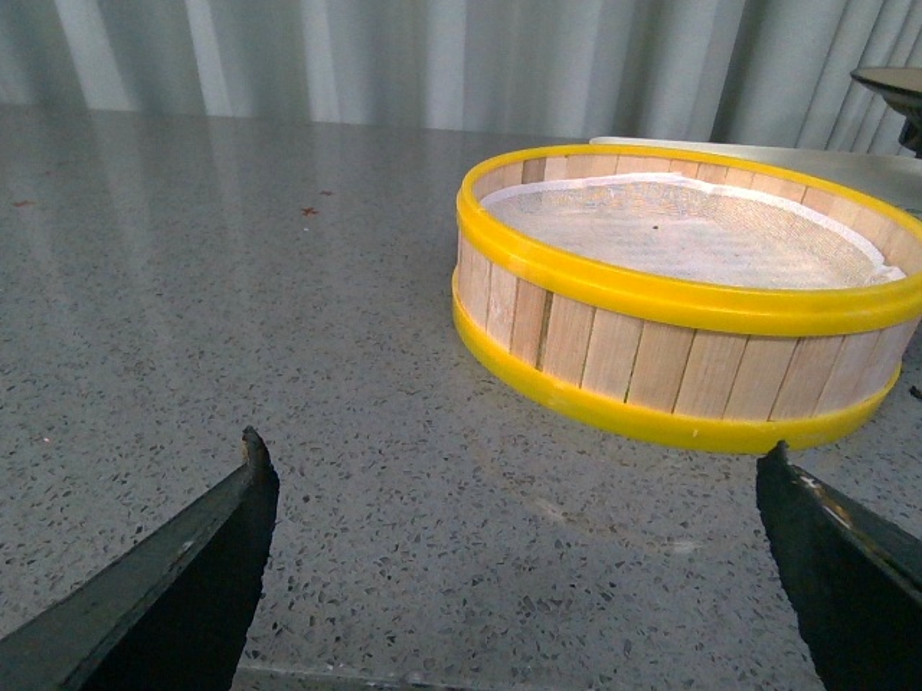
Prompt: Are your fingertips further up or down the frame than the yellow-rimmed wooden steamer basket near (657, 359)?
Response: down

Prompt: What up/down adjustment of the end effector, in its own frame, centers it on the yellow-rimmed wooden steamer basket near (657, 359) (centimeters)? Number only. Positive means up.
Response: -3.7

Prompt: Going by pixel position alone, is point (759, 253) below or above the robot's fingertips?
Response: above

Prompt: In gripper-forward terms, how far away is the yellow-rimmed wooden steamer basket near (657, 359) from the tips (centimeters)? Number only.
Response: 10.2

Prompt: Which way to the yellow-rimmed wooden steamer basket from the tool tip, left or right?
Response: right

